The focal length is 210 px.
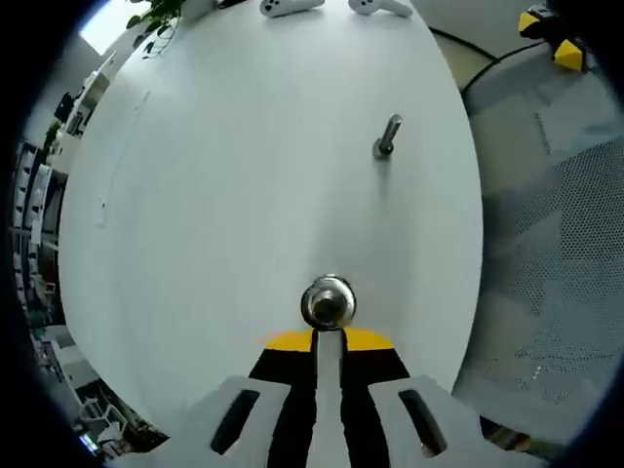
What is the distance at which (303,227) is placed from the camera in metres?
0.19

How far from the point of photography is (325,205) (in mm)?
190

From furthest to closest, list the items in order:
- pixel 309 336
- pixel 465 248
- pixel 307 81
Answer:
pixel 307 81 → pixel 465 248 → pixel 309 336

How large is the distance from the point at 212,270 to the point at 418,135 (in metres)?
0.27

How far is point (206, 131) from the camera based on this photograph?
0.670ft

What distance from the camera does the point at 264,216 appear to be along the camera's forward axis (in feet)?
0.63

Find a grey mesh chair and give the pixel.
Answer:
(556, 244)

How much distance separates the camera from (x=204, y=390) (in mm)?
181

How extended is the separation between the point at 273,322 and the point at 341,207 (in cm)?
12.8

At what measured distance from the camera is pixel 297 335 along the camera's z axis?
3.71 inches

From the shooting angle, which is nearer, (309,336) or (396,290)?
(309,336)

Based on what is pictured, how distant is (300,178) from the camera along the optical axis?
0.632 ft

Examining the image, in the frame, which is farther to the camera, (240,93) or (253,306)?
(240,93)

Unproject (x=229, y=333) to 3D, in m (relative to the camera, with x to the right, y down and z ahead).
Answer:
(-0.101, 0.103, 0.185)

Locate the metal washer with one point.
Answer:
(328, 302)

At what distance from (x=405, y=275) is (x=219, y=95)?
12.74 inches

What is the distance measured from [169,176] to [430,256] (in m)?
0.32

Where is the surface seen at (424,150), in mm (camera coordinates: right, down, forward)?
(107, -93, 189)

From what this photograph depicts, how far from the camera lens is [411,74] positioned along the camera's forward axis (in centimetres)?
19.9
